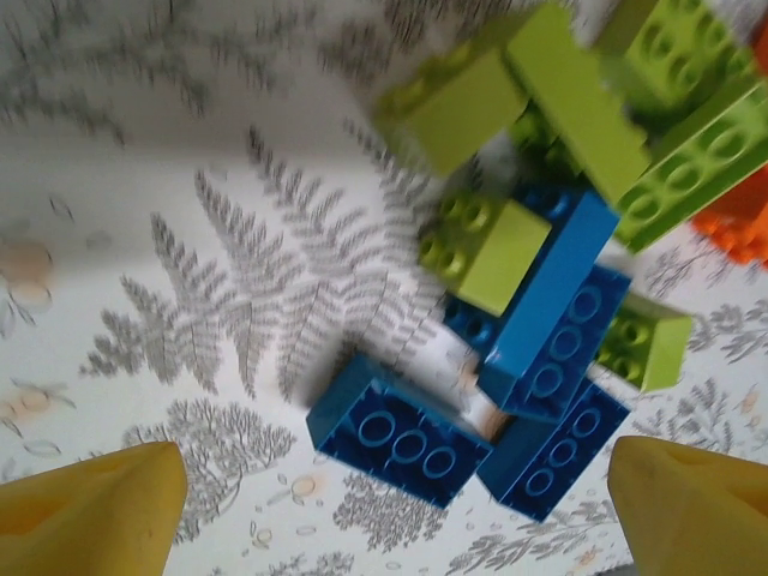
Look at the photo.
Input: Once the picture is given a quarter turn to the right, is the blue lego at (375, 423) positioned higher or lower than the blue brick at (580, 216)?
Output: Higher.
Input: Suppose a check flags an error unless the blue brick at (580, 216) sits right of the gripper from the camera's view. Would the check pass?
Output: Yes.
